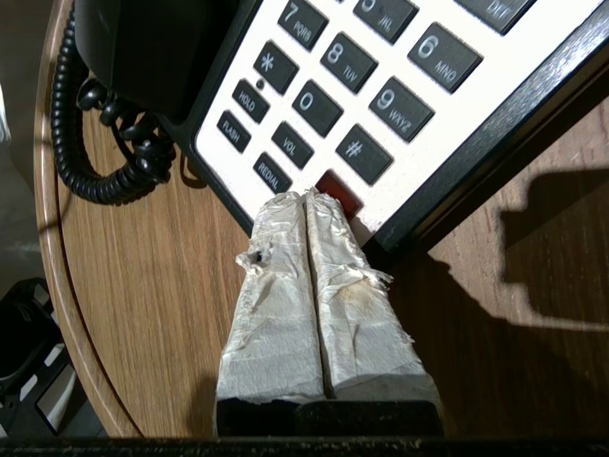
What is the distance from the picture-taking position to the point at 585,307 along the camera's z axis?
0.126 meters

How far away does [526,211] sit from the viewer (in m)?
0.132

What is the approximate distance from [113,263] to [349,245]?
19.0cm

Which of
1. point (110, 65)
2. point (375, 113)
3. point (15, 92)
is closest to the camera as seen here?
point (375, 113)

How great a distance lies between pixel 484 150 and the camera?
0.098 metres

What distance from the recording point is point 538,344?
5.23 inches

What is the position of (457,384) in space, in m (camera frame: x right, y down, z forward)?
(0.053, 0.054, 0.146)

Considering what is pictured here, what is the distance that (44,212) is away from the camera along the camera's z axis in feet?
0.889

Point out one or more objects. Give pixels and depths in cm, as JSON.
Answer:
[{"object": "red key", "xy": [339, 192], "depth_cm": 12.2}, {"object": "REDIAL key", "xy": [272, 172], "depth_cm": 13.5}]

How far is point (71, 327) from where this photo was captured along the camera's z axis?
252 millimetres

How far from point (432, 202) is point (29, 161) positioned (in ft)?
1.647

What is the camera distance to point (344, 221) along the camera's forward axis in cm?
10.9

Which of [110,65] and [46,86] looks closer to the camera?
[110,65]

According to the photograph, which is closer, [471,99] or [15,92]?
[471,99]

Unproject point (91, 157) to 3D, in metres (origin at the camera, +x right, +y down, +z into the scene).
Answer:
(-0.135, -0.045, 0.247)

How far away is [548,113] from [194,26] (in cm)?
10.7

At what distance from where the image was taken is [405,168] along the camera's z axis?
0.110 meters

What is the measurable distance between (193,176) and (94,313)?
12.0 cm
